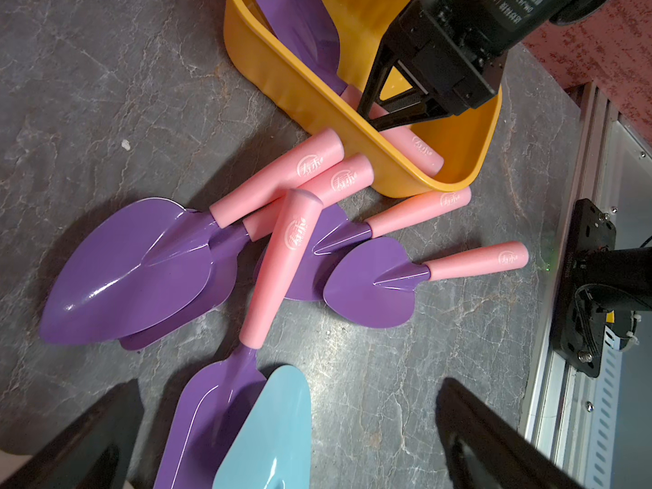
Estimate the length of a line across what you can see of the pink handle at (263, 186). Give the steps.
Actual span ≈ 10.2 cm
Edge pixels: (213, 217), (340, 139)
Apparent span = √((340 − 213)² + (217 − 139)²) = 149 px
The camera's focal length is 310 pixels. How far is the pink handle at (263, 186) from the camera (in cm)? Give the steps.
Depth = focal length × actual span / apparent span = 310 × 10.2 / 149 = 21.2 cm
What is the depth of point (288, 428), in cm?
20.7
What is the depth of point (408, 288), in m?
0.281
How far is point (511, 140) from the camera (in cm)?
38.2
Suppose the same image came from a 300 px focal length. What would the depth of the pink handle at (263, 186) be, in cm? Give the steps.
Depth = focal length × actual span / apparent span = 300 × 10.2 / 149 = 20.5 cm
